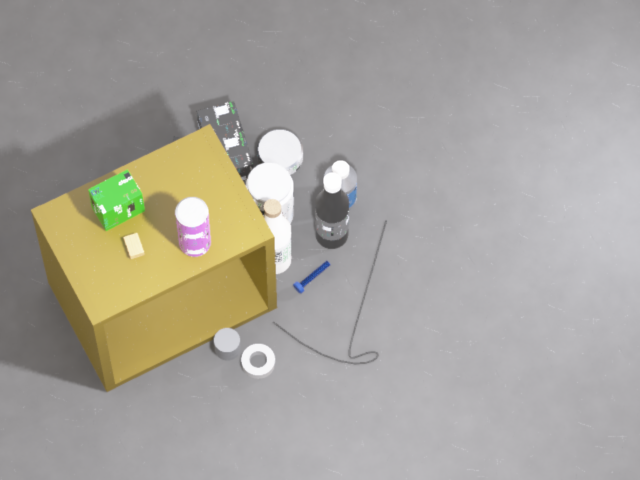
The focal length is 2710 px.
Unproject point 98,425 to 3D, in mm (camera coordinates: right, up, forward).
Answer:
(-388, -325, 4745)

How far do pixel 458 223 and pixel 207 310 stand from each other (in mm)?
484

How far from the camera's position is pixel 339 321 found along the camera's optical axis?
4823mm

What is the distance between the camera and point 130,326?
480.0 centimetres

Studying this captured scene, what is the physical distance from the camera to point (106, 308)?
448.4cm

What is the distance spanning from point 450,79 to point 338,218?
42.0 cm

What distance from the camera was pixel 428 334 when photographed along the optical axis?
481.4cm

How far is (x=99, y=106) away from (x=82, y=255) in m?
0.54

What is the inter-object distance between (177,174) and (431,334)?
57.0 centimetres

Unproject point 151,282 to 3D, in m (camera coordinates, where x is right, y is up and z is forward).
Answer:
(-0.280, -0.071, 4.503)

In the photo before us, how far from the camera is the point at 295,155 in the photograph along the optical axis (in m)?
4.91

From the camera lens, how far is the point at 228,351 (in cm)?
475.6

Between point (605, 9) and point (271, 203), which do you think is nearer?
point (271, 203)

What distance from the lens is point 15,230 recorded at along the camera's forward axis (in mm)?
4892

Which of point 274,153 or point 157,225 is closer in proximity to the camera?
point 157,225

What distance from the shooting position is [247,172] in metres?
4.90
